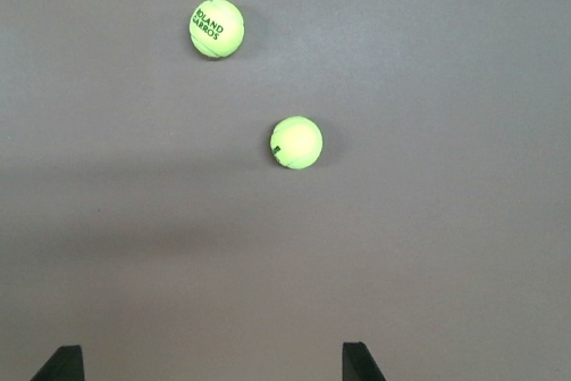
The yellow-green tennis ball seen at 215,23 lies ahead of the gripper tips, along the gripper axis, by 0.384m.
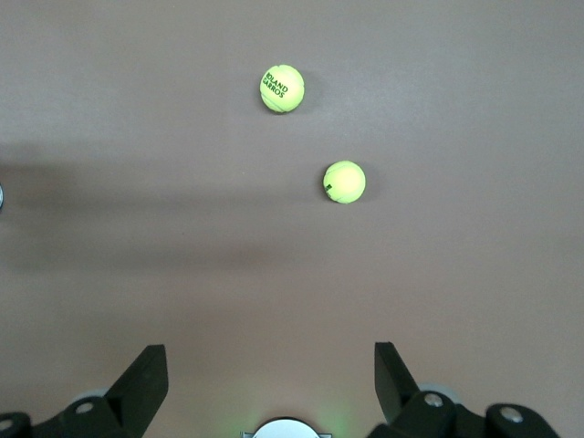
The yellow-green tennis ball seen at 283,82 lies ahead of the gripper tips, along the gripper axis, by 0.380m.
